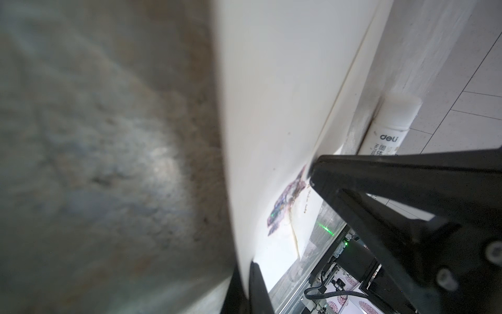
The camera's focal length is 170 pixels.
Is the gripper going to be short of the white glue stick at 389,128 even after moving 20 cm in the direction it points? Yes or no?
No.
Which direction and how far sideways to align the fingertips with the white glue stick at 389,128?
Right: 122 mm.
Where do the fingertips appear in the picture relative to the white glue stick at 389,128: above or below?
Below.
